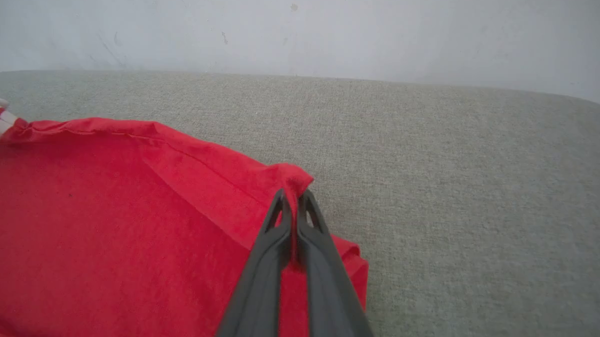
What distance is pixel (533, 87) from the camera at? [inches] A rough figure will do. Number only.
15

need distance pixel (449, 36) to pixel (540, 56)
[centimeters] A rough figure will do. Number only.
14

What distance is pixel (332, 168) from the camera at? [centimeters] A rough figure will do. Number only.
20

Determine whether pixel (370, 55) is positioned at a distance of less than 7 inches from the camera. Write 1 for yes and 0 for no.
0

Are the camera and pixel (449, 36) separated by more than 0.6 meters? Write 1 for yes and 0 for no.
0

